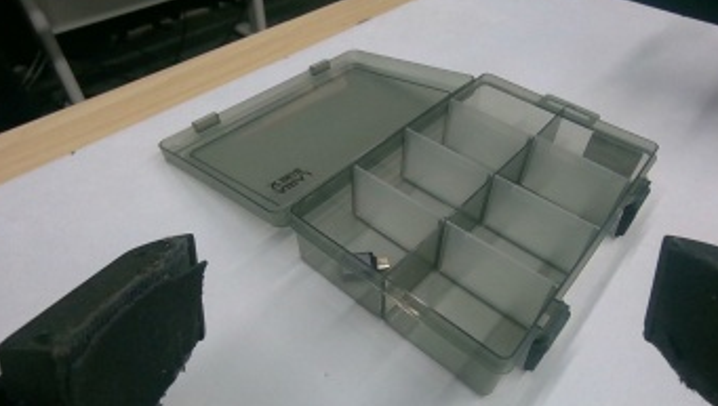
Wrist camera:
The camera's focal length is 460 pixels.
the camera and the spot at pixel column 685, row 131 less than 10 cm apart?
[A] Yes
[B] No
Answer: B
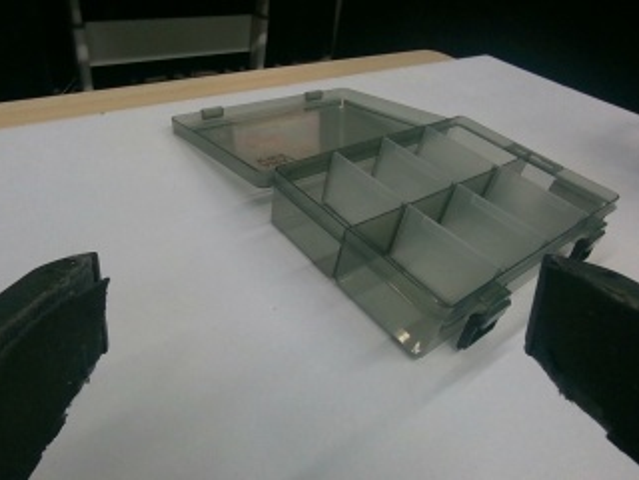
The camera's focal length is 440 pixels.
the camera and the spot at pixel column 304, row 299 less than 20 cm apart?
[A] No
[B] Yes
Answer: A
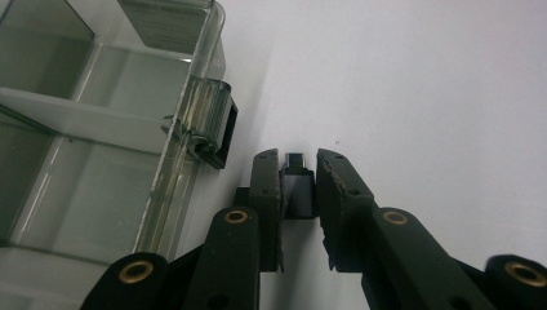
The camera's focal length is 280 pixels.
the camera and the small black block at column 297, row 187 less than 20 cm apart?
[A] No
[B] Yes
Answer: B
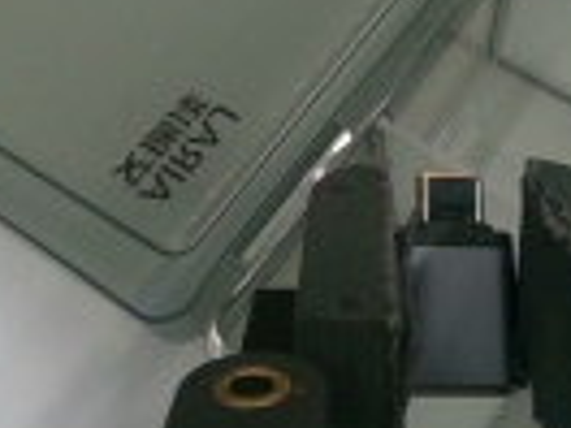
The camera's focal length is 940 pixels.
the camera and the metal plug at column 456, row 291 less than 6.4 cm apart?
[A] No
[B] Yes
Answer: A
